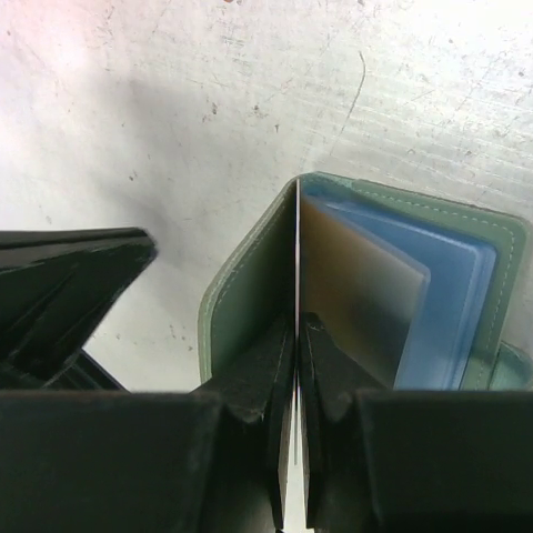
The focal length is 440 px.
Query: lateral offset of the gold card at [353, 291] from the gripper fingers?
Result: It comes to 0.019 meters right.
